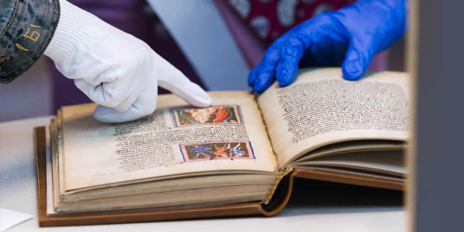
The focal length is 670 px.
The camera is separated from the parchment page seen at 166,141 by 710 millimeters.
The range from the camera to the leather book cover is 655 millimeters.
